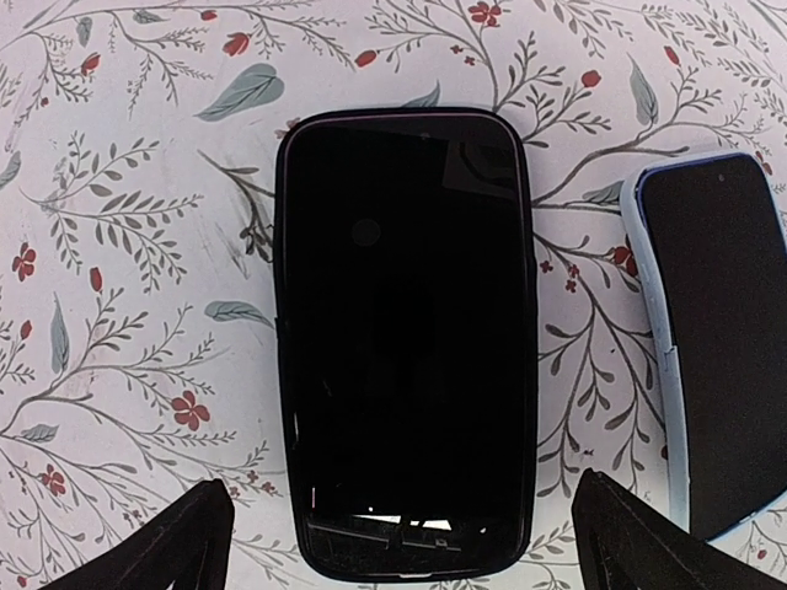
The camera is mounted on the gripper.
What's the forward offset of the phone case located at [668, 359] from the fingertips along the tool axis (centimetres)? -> 3.5
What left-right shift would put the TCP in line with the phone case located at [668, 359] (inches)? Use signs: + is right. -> +3.5
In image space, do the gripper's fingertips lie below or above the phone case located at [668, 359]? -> below
